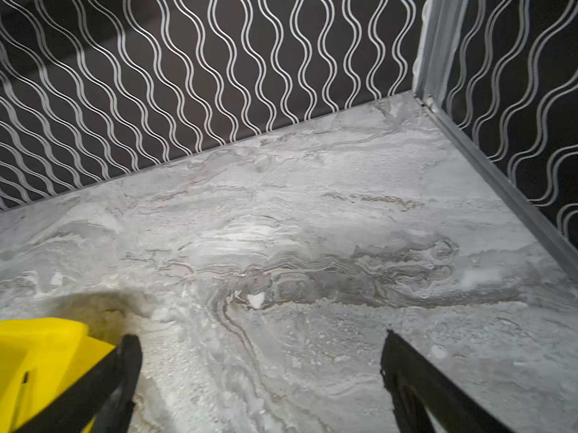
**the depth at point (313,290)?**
approximately 28.2 centimetres

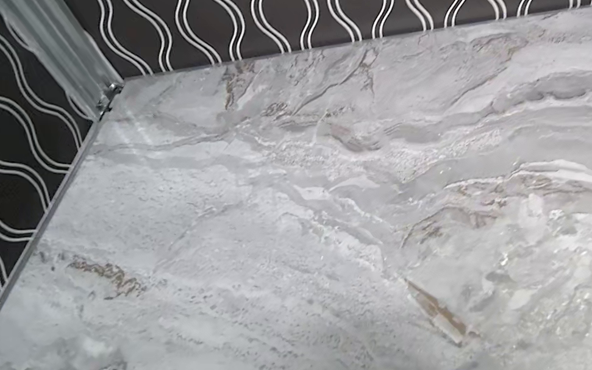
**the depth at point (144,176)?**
approximately 38.3 centimetres

